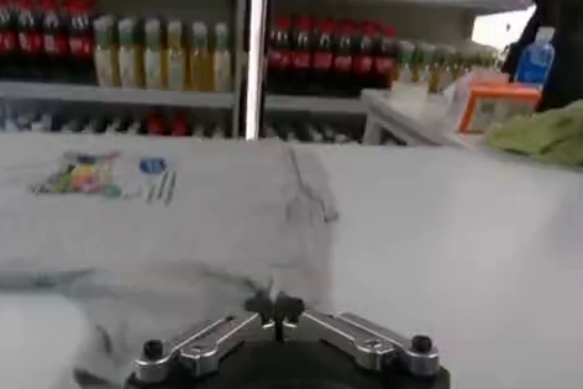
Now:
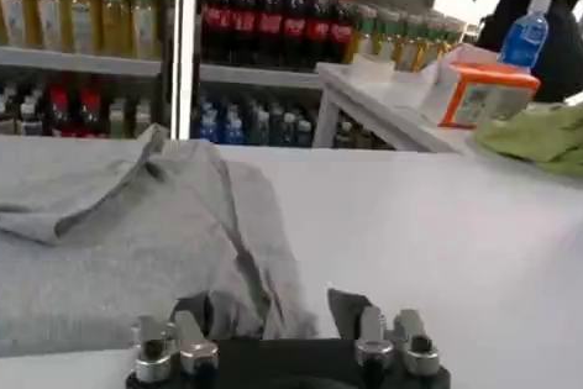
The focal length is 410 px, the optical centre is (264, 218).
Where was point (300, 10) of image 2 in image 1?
[347, 48]
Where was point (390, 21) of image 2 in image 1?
[428, 53]
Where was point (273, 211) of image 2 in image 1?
[323, 174]
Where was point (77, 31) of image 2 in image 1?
[171, 75]
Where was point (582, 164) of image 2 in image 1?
[566, 154]
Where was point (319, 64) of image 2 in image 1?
[363, 91]
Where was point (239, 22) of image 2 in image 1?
[297, 61]
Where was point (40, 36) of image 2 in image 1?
[144, 81]
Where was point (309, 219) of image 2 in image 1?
[346, 178]
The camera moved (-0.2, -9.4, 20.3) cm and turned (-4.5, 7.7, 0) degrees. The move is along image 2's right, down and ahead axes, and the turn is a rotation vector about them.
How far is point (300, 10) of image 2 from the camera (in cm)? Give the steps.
Match in image 1: (347, 48)
Lens distortion: small
Corrected for the turn = (347, 48) rotated by (4.5, -7.7, 0) degrees = (293, 12)
Parallax in x = 293 − 300 = -7 px, too small to triangulate
Depth by eye ≈ 110.8 cm
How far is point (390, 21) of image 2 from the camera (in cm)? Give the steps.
Match in image 1: (428, 53)
Lens distortion: small
Corrected for the turn = (428, 53) rotated by (4.5, -7.7, 0) degrees = (371, 23)
Parallax in x = 371 − 390 = -19 px
Pixels from centre = 371 − 264 = 107 px
Depth = (focal length × move right − pixels from centre × move ahead) / parallax = (410 × (-0.2) − 107 × 20.3) / (-19) = (-82 − 2172.1) / (-19) = -2254.1 / (-19) = 118.6 cm
